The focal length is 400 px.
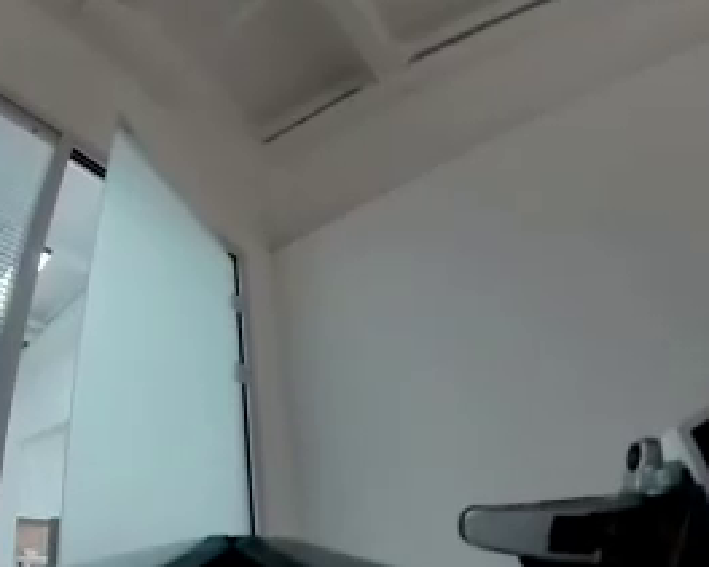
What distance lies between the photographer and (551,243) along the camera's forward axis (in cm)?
153.4

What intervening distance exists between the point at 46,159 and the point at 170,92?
106.8cm

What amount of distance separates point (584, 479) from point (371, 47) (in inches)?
91.55

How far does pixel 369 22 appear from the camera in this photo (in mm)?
2152

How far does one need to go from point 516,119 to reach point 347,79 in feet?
3.955

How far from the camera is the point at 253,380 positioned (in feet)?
4.940

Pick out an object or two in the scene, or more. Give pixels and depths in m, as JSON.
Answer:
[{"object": "tall door panel", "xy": [162, 380], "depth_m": 0.914}]

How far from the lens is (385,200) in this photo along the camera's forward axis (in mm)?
1924

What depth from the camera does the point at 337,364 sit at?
166.0cm

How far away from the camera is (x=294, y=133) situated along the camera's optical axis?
103.33 inches

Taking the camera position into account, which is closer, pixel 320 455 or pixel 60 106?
pixel 60 106

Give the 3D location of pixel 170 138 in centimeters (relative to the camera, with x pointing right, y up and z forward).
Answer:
(-80.0, 68.7, 168.3)

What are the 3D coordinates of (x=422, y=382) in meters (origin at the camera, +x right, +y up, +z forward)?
(0.259, -0.359, 1.494)

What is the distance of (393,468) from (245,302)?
902 mm

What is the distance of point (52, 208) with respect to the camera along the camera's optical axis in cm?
94.7

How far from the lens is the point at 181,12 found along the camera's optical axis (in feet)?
6.546

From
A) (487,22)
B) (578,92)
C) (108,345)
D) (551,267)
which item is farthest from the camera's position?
(487,22)

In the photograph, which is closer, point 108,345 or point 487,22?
point 108,345
